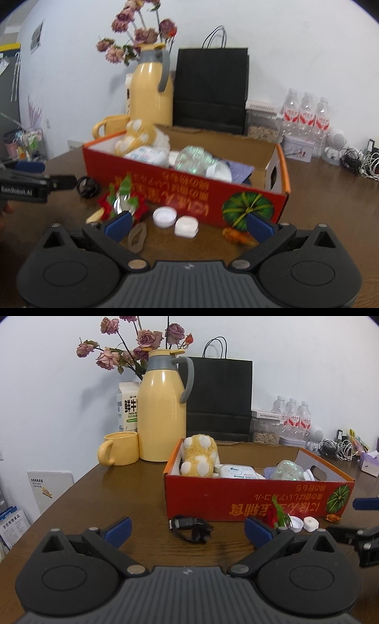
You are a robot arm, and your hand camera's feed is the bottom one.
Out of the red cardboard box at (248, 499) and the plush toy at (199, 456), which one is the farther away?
The plush toy
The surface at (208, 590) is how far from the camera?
Roughly 4.8cm
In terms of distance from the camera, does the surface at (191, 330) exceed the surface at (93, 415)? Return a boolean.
False
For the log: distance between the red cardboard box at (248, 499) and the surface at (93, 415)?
Roughly 73.8cm
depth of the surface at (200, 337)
Roughly 54.8cm
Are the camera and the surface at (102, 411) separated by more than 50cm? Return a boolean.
True
